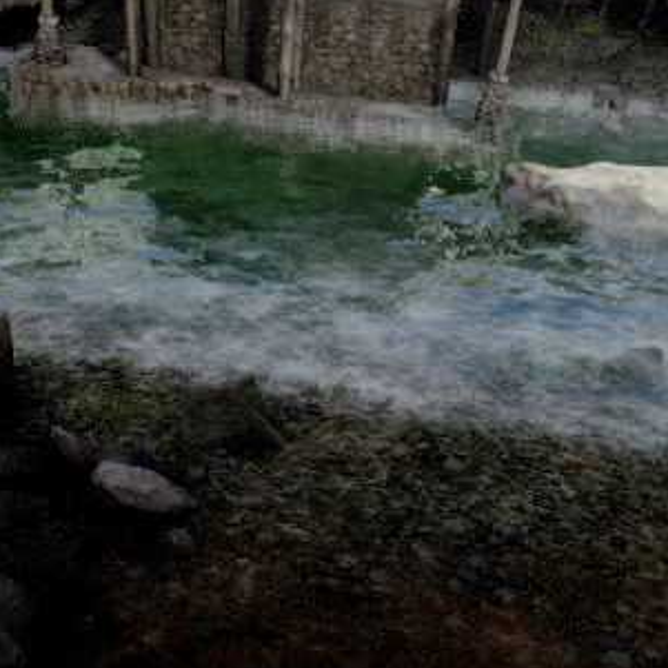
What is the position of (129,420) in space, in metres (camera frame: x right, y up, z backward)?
(-2.37, -1.05, -8.26)

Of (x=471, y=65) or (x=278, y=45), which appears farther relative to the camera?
(x=471, y=65)

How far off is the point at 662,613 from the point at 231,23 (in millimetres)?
24041

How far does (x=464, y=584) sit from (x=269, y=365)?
224 inches

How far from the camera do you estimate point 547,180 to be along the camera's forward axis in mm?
18049

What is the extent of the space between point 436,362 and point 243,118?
50.3 feet

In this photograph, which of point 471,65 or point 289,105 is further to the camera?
point 471,65

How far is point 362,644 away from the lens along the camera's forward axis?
4.65 metres

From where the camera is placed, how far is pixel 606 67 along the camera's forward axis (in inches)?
1260

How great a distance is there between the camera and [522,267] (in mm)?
16972

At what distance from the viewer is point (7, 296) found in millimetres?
12719

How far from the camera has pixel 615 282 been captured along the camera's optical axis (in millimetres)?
16379

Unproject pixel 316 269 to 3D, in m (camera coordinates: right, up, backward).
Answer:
(-0.37, 1.24, -15.68)

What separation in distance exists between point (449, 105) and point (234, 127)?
25.9 ft

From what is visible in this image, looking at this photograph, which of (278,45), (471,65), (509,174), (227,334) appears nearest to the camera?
(227,334)

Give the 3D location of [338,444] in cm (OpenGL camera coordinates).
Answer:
(5, -131, -810)

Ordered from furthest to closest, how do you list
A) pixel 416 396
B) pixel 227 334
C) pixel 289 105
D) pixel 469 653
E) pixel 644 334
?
pixel 289 105, pixel 644 334, pixel 227 334, pixel 416 396, pixel 469 653

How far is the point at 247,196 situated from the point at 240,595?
1587 centimetres

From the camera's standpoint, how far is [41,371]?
953 cm

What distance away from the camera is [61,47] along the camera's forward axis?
24408 mm

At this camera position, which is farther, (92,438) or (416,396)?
(416,396)

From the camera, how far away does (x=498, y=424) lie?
30.1ft

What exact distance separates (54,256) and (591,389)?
35.3 feet
